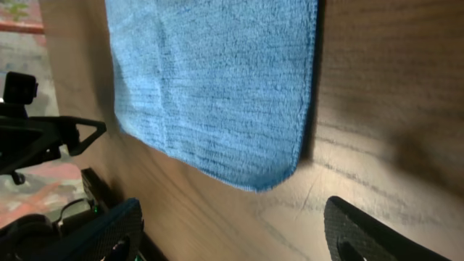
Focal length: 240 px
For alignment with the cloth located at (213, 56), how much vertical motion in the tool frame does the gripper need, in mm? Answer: 48 up
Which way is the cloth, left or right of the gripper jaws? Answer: left
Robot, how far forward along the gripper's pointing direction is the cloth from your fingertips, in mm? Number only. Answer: 103
